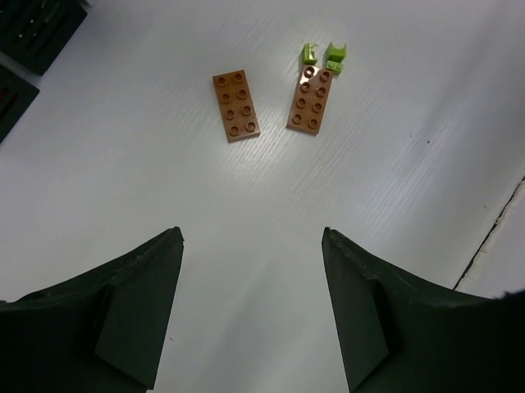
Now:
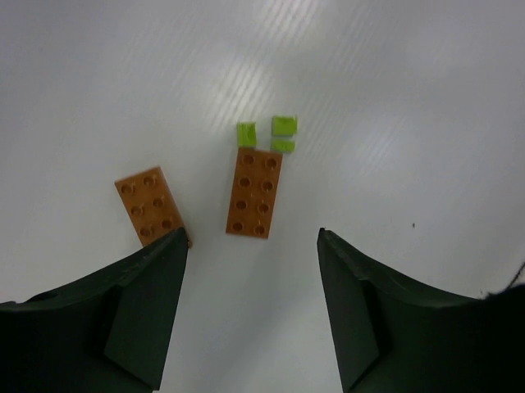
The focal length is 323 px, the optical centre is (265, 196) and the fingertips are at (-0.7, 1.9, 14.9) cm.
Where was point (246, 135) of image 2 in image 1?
[309, 53]
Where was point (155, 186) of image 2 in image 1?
[241, 81]
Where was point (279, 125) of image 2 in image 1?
[333, 49]
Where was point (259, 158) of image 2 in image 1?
[318, 70]
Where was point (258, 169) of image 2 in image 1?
[316, 77]
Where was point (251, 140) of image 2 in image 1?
[313, 57]
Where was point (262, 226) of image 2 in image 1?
[316, 119]
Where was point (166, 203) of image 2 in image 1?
[247, 95]
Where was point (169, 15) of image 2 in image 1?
out of view
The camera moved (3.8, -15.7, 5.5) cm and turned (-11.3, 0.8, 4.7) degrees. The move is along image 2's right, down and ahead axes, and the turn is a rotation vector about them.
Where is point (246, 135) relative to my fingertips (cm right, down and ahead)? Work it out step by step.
In image 1: (309, 53)
Lens distortion: small
Without the rotation = (309, 53) rotated by (11.3, -0.8, -4.7) degrees = (293, -35)
Disparity in y = -35 - 135 = -170 px
Pixels from centre = -35 - 196 = -231 px
Depth = (focal length * move down - pixels from centre * move ahead) / disparity = (323 * (-15.7) - (-231) * 5.5) / (-170) = (-5071.1 - (-1270.5)) / (-170) = -3800.6 / (-170) = 22.4 cm
Right of the camera = (x - centre x) * depth / focal length = (246 - 265) * 22.4 / 323 = -1.3 cm
Down from the camera = (y - centre y) * depth / focal length = (135 - 196) * 22.4 / 323 = -4.2 cm
From the fingertips = (right, down, depth) - fingertips = (-1.3, -4.2, 22.4) - (-0.7, 1.9, 14.9) = (-0.6, -6.1, 7.5) cm
Between the fingers? no
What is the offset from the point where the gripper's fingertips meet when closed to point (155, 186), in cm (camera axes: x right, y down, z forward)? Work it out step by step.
In image 1: (241, 81)
Lens distortion: small
Without the rotation = (241, 81) rotated by (11.3, -0.8, -4.7) degrees = (221, 5)
Disparity in y = 5 - 186 = -181 px
Pixels from centre = 5 - 196 = -191 px
Depth = (focal length * move down - pixels from centre * move ahead) / disparity = (323 * (-15.7) - (-191) * 5.5) / (-181) = (-5071.1 - (-1050.5)) / (-181) = -4020.6 / (-181) = 22.2 cm
Right of the camera = (x - centre x) * depth / focal length = (155 - 265) * 22.2 / 323 = -7.6 cm
Down from the camera = (y - centre y) * depth / focal length = (186 - 196) * 22.2 / 323 = -0.7 cm
From the fingertips = (right, down, depth) - fingertips = (-7.6, -0.7, 22.2) - (-0.7, 1.9, 14.9) = (-6.9, -2.6, 7.3) cm
Between the fingers? no
